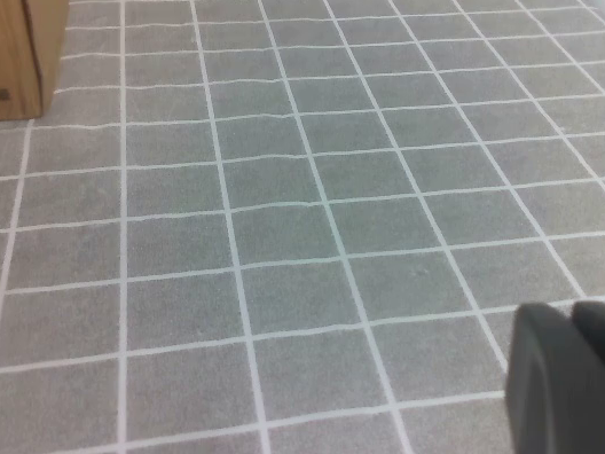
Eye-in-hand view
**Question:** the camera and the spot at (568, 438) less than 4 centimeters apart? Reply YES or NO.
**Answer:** NO

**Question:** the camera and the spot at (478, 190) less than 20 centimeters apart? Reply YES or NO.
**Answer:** NO

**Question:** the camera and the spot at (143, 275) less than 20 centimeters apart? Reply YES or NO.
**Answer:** NO

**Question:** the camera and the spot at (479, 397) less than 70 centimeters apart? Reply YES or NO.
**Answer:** YES

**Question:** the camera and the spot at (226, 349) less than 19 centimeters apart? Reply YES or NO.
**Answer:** NO

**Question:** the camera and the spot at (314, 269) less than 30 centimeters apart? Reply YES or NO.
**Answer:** NO

